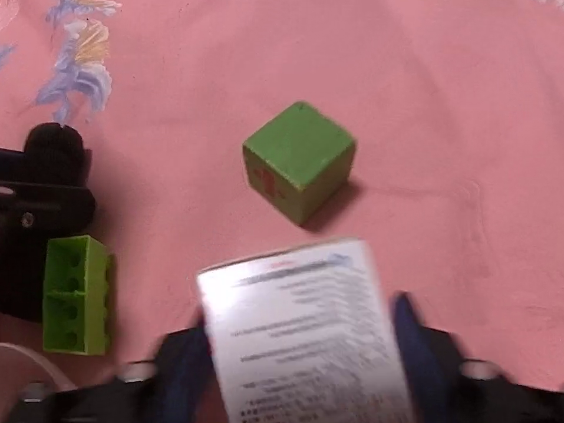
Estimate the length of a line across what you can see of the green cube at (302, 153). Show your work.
Actual size ≈ 3.9 cm
Edge pixels: (262, 196), (333, 121)
Apparent size = √((333 − 262)² + (196 − 121)²) = 103 px
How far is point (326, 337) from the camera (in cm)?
8.2
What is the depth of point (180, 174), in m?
0.15
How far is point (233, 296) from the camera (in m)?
0.09
